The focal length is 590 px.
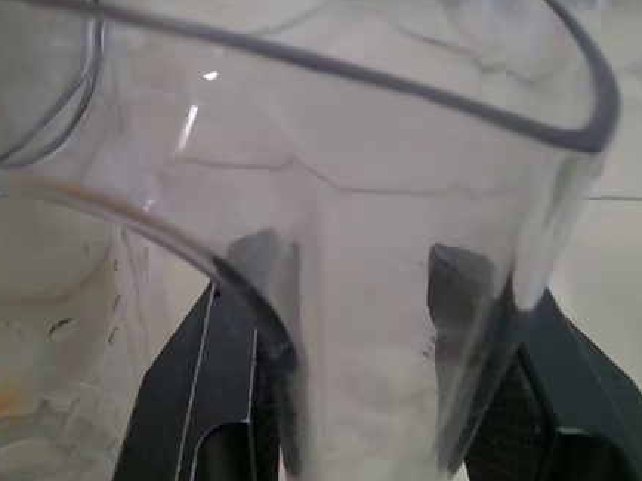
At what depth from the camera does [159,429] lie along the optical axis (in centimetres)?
6.0

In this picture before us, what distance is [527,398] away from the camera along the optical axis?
6.6cm

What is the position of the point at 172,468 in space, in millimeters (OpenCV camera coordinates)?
(-15, 22, 57)

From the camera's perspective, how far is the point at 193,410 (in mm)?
62

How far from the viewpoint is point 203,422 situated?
0.199 ft

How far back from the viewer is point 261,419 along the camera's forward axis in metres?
0.07

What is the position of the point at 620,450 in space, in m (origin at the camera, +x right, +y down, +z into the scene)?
(0.030, 0.021, 0.062)

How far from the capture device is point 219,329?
0.234ft

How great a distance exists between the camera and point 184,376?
66 mm

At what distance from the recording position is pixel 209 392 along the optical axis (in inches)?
2.51

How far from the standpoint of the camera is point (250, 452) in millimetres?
63
